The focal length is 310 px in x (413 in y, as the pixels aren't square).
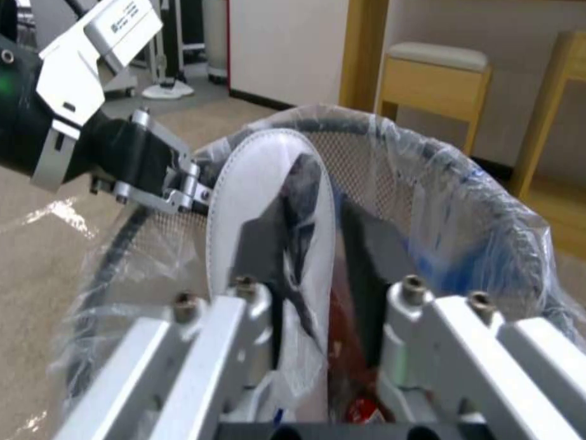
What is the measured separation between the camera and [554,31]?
1168mm

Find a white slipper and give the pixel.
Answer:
[264,176]

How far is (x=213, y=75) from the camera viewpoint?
2.595 meters

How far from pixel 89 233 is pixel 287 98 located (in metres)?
1.362

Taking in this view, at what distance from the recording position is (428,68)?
102.9 centimetres

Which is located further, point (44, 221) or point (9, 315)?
point (44, 221)

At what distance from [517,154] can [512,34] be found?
36.6 cm

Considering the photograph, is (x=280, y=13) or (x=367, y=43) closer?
(x=367, y=43)

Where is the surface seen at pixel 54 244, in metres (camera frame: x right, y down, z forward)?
(-0.677, 0.052, 0.862)

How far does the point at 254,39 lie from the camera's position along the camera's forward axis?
2.013 m

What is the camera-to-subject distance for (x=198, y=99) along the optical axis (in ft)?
7.096

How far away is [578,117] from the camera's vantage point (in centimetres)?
119.7

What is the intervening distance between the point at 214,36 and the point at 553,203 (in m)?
2.304

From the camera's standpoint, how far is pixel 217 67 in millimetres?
2523

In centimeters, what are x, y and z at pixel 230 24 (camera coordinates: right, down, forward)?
(-42.9, -99.8, 209.9)

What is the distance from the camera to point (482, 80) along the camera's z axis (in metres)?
0.945

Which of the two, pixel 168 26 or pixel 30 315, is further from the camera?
pixel 168 26

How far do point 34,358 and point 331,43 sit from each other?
1.636 m
